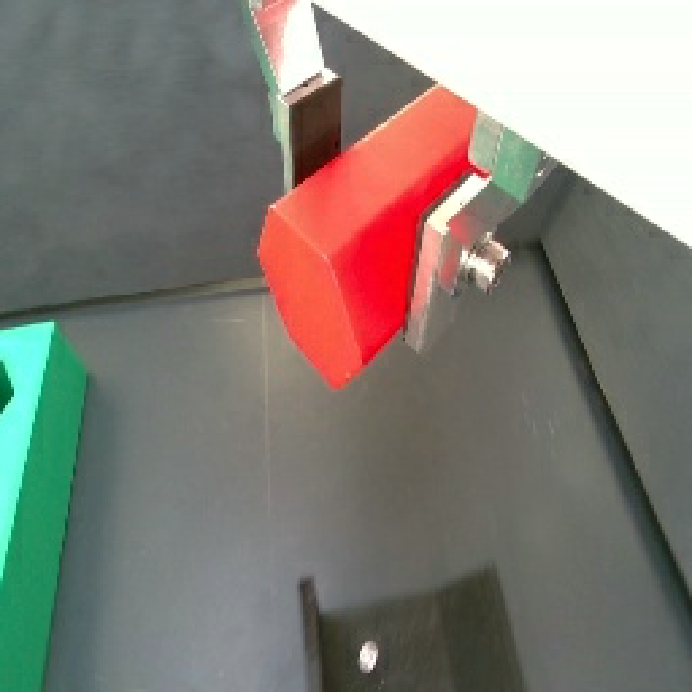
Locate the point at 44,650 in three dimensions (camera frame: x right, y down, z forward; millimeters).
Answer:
(-174, 134, 249)

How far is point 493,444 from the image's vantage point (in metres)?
0.302

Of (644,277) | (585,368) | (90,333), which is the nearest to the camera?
(644,277)

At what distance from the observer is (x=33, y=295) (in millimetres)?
359

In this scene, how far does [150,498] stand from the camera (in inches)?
11.50

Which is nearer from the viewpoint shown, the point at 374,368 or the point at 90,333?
the point at 374,368

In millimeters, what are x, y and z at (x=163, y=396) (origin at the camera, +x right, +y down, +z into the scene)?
(-135, 27, 328)

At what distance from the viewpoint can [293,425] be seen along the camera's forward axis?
1.027 ft

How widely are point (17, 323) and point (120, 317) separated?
0.298 feet

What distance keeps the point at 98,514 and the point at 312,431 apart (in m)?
0.153

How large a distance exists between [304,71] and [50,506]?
263 millimetres

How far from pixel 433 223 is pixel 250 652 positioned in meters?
0.227

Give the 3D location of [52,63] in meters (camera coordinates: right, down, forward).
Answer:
(-0.224, -0.168, 0.329)

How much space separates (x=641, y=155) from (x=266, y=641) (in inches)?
10.18

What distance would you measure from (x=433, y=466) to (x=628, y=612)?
130 mm

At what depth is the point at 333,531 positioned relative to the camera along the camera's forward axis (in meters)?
0.279

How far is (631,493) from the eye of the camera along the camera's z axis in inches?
11.16

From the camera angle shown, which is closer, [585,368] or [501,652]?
[501,652]

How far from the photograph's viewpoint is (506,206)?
10.7cm

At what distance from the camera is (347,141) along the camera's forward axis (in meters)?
0.351

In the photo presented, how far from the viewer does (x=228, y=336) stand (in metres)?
0.351

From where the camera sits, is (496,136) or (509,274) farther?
(509,274)

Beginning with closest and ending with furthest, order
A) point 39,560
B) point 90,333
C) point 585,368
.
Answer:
point 39,560 → point 585,368 → point 90,333
